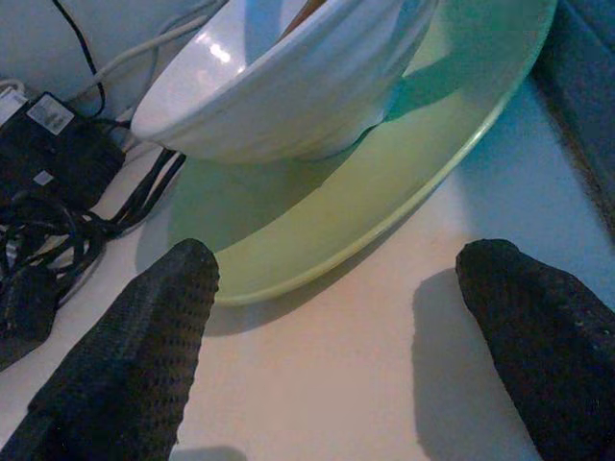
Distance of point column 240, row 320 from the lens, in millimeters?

154 mm

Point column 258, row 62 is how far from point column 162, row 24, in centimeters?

33.1 cm

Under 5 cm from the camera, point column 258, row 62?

nope

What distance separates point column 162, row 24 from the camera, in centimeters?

36.5 cm

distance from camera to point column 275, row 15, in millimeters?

216 mm

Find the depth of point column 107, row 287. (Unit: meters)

0.268 m

